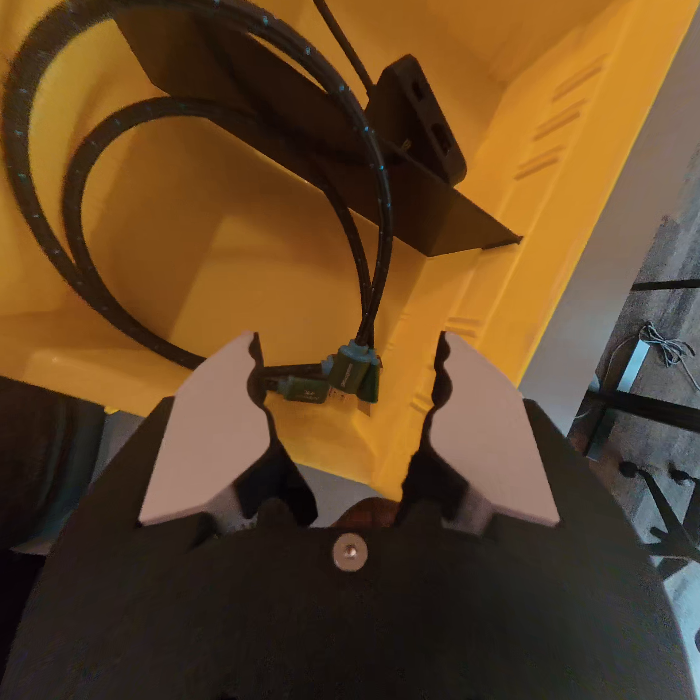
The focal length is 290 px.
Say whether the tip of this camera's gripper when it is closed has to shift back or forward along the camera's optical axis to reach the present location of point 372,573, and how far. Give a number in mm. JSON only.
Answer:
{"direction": "back", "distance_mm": 97}

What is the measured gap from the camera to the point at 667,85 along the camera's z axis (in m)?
0.25

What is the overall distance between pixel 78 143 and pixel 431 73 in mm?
204

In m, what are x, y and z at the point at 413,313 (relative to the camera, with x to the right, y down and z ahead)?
(0.043, -0.025, 0.200)

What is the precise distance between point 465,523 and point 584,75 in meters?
0.21

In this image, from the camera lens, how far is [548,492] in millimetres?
64

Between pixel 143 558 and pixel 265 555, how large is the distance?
0.02m

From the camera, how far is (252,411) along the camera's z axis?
0.08m

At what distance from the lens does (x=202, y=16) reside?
0.320 ft

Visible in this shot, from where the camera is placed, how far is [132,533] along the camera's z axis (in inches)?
2.19

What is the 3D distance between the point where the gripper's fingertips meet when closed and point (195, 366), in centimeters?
9.3

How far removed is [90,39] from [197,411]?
151 millimetres

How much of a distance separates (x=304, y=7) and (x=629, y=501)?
2.05 metres

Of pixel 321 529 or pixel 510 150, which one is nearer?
pixel 321 529

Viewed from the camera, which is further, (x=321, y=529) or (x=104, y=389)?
(x=104, y=389)

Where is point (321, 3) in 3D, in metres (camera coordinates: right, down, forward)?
(-0.015, -0.188, 0.160)

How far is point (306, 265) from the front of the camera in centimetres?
18.9

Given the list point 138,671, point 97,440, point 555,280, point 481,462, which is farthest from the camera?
point 97,440

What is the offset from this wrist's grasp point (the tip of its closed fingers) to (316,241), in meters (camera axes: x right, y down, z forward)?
(-0.021, -0.061, 0.044)

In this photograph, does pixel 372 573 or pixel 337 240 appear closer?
pixel 372 573

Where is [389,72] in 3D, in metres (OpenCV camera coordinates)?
(0.018, -0.126, 0.134)

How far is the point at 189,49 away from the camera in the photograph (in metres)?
0.12

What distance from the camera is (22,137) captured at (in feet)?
0.33

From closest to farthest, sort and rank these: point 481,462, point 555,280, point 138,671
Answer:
1. point 138,671
2. point 481,462
3. point 555,280

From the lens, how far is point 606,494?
0.06m

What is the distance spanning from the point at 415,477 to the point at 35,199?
194 millimetres

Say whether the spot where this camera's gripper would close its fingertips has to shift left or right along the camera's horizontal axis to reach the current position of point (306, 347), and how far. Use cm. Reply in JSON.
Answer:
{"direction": "left", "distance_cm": 2.9}
